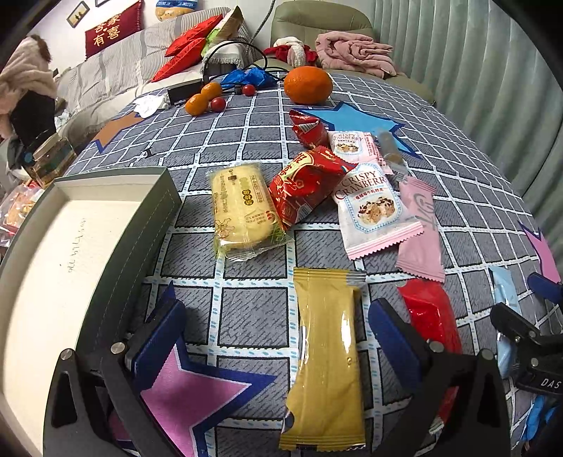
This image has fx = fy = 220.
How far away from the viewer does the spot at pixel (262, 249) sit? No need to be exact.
12cm

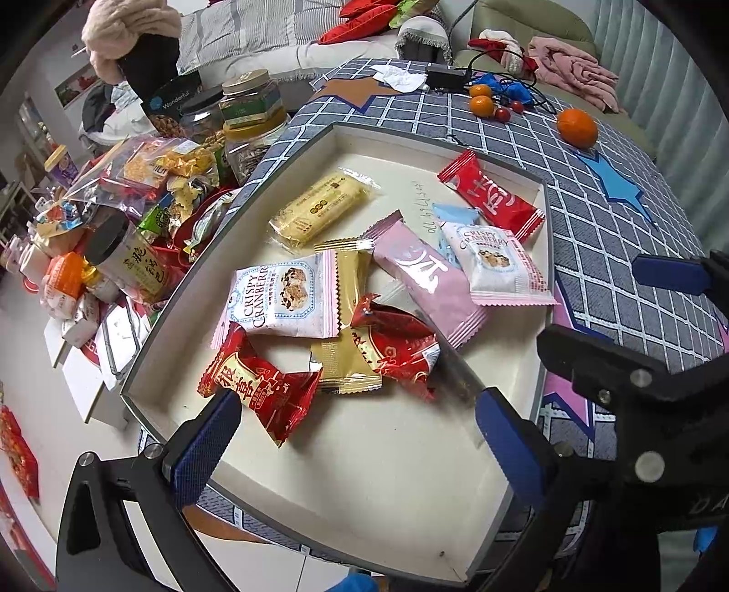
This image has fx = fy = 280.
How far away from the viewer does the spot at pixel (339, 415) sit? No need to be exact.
14cm

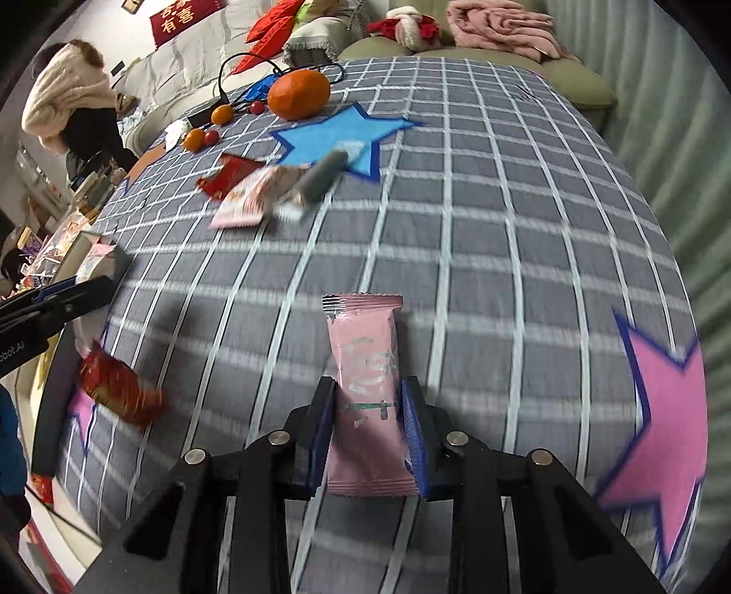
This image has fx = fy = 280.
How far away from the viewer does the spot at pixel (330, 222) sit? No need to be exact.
18cm

